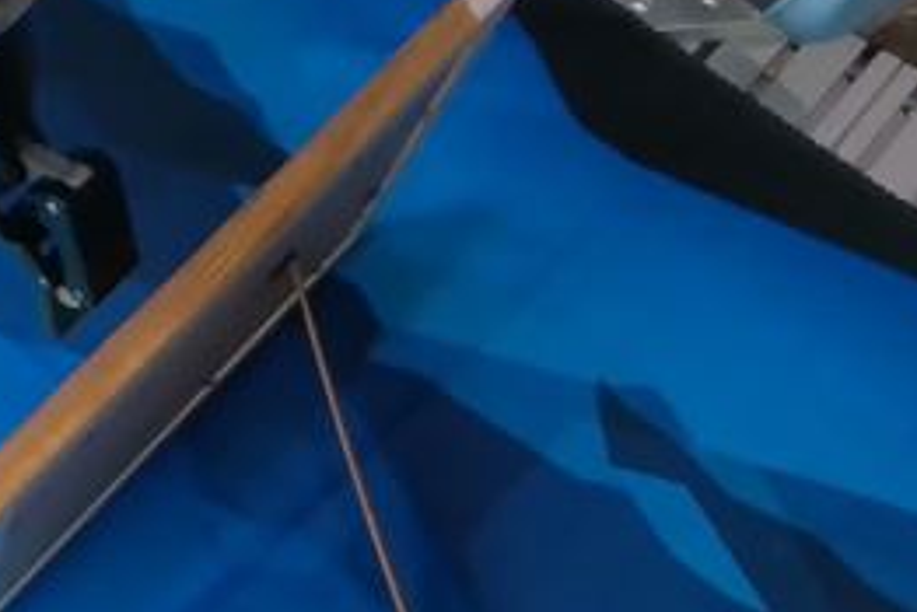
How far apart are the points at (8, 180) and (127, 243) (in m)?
0.05
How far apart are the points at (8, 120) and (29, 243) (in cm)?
5.4
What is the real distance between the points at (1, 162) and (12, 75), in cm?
3.3
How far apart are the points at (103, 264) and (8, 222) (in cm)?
3.6
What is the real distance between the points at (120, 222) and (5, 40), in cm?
8.0
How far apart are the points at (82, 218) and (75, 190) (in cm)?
1.2
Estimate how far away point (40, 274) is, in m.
0.58
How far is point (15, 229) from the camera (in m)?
0.57
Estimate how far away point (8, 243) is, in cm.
56.9
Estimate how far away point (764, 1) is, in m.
0.90
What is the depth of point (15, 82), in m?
0.53
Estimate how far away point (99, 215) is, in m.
0.55
